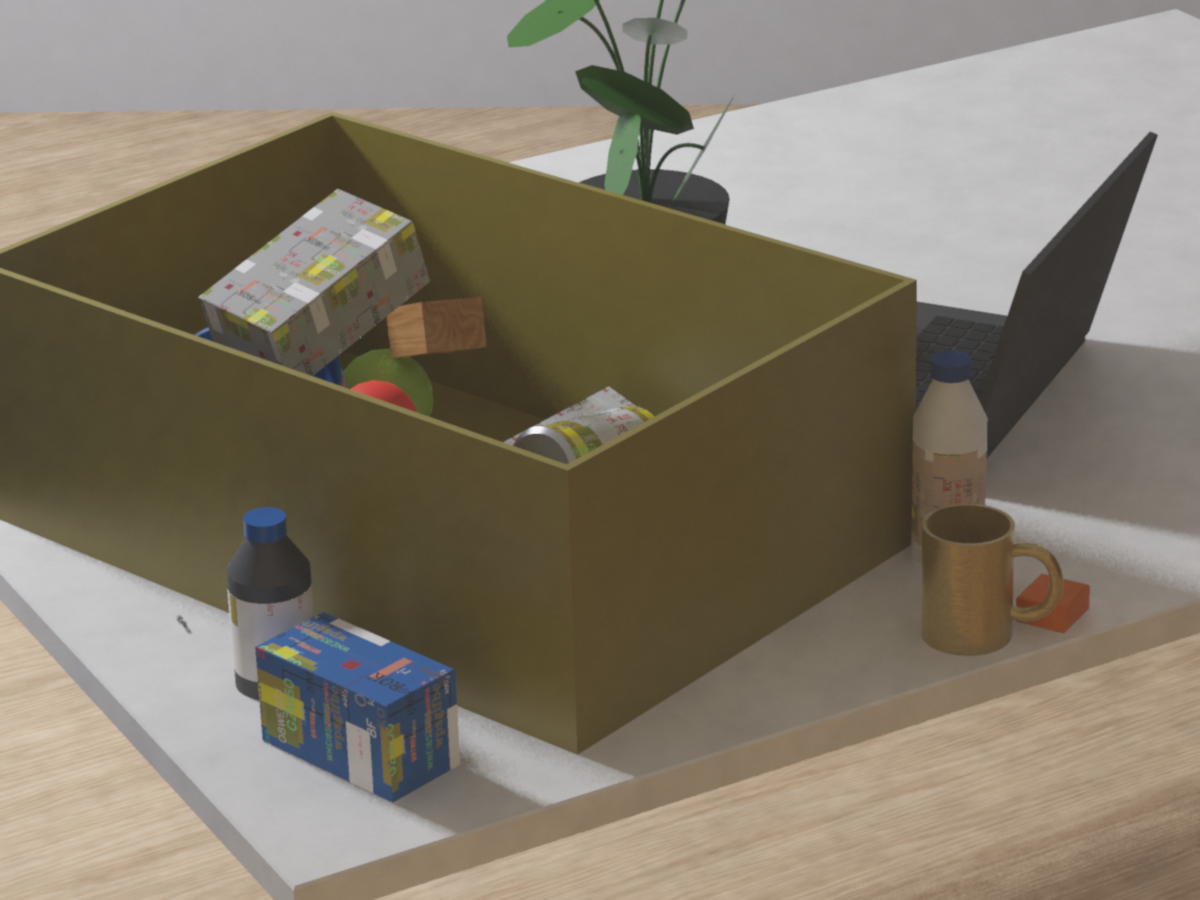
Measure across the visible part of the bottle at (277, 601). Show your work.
True span: about 5.9 cm
Edges: (229, 605), (312, 599)
Span in pixels = sqrt((312 - 229)^2 + (605 - 599)^2) = 83 px
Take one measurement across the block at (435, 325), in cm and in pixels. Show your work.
True span: about 4.2 cm
Edges: (433, 301), (438, 353)
Span in pixels = sqrt((438 - 433)^2 + (353 - 301)^2) = 52 px
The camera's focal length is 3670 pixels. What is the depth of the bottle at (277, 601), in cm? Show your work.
Distance from the camera = focal length * true span / span in pixels = 3670 * 5.9 / 83 = 260.9 cm
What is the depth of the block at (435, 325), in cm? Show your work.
Distance from the camera = focal length * true span / span in pixels = 3670 * 4.2 / 52 = 296.4 cm
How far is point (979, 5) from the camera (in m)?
5.540
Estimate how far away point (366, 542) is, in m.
2.615
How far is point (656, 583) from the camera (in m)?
2.568
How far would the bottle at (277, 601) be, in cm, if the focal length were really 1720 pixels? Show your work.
Distance from the camera = focal length * true span / span in pixels = 1720 * 5.9 / 83 = 122.3 cm
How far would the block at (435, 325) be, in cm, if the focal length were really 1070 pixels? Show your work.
Distance from the camera = focal length * true span / span in pixels = 1070 * 4.2 / 52 = 86.4 cm
